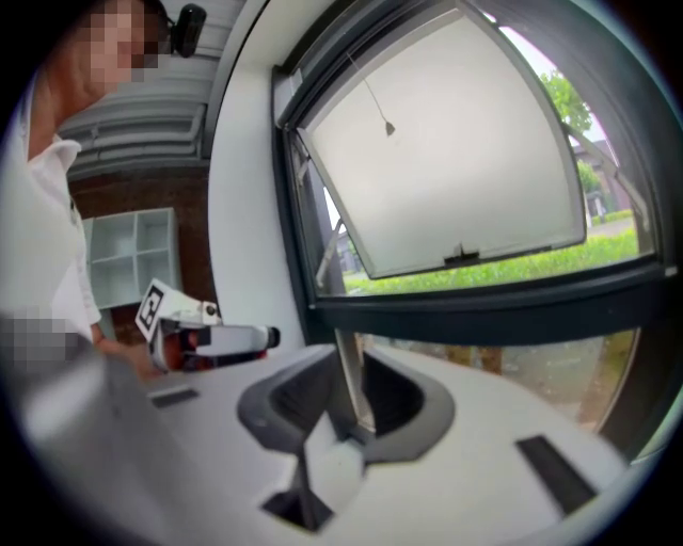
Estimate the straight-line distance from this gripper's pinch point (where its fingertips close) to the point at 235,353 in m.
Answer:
0.104

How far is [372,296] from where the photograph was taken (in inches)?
14.27

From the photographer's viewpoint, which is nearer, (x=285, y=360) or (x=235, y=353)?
(x=285, y=360)

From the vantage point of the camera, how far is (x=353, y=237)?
0.699m

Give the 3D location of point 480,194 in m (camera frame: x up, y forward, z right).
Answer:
(0.217, 0.360, 0.392)

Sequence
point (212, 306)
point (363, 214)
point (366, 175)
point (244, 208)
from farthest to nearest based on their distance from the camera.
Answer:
point (363, 214) → point (366, 175) → point (244, 208) → point (212, 306)

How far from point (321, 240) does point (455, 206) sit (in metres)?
0.497

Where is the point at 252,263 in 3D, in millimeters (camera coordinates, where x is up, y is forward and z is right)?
(17, 481, -307)

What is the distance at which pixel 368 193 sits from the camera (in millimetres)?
592

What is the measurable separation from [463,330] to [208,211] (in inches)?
27.96

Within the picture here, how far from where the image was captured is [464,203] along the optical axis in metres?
0.400

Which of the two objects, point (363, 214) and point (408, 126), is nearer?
point (408, 126)

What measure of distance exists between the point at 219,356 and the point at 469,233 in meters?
0.627

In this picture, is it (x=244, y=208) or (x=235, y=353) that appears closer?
(x=235, y=353)

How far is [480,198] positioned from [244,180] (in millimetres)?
785

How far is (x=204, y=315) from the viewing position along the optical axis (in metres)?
0.176

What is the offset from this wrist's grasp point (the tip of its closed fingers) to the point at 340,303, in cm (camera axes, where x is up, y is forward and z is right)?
(-4.3, 33.0, -0.7)

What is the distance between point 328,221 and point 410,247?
367 mm

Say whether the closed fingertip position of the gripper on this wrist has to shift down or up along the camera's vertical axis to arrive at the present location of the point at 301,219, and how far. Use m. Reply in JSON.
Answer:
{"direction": "up", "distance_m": 0.230}

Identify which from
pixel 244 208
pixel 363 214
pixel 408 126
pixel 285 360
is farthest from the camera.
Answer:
pixel 363 214

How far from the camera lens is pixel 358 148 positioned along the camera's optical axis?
1.717 feet

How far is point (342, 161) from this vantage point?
59.1 centimetres

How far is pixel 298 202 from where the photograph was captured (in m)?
0.546

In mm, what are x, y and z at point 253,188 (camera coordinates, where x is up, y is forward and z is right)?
(301, 510, -344)

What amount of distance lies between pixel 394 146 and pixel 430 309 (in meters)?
0.520

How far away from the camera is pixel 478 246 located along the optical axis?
418mm

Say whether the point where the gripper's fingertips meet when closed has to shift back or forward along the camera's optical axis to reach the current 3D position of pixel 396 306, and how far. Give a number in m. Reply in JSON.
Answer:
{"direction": "forward", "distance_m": 0.194}
